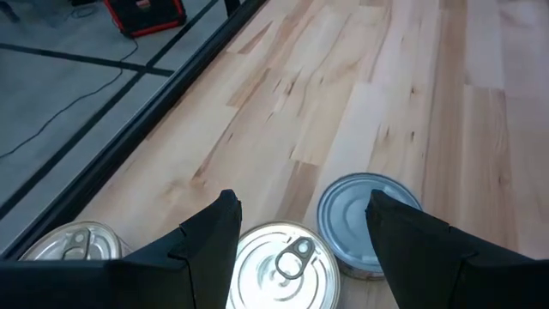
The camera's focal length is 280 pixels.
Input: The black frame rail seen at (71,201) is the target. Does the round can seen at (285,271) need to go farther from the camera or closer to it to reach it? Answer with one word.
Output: farther
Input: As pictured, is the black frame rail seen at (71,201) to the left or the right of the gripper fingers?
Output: left
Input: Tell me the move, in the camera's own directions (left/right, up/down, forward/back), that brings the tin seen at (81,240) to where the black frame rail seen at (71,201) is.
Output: left: 5.4 cm, then up: 2.3 cm, then forward: 6.2 cm
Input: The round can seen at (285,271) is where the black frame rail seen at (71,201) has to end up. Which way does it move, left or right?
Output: right
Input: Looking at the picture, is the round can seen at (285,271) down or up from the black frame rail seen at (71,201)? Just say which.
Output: down
